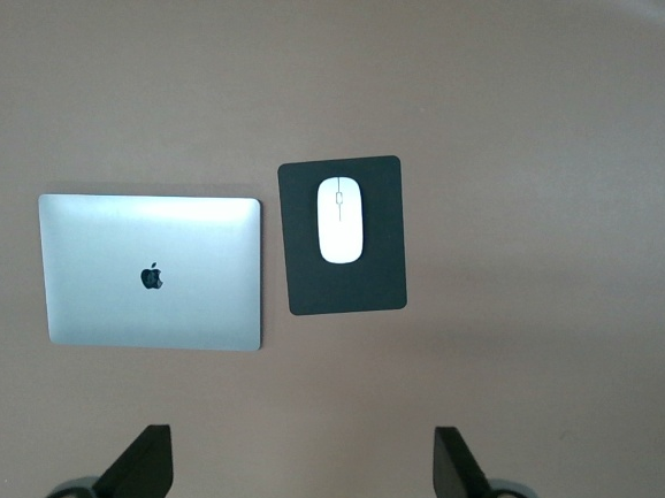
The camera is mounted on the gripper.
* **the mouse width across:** 5.7 centimetres
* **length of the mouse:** 11.3 centimetres
